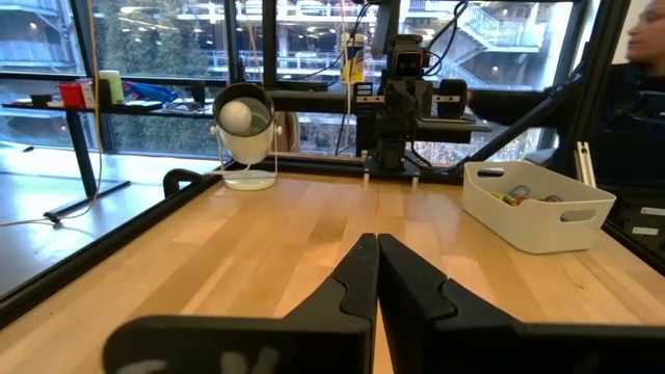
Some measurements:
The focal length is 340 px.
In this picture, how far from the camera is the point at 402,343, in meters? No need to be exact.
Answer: approximately 0.08 m
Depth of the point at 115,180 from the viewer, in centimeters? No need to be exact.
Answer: approximately 329 cm
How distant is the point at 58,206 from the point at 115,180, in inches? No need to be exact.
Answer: approximately 27 in
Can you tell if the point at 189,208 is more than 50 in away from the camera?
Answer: no
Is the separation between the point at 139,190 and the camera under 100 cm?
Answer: no
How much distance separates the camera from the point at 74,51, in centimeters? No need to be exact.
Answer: approximately 348 cm
